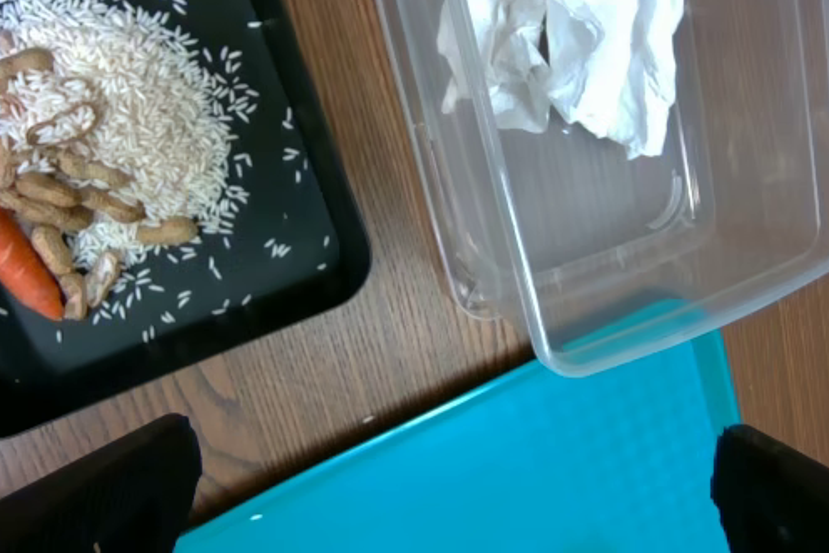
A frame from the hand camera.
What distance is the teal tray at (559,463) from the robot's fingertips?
Approximately 0.287 m.
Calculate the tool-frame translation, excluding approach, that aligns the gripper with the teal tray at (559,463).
0.066 m to the right, then 0.207 m down.
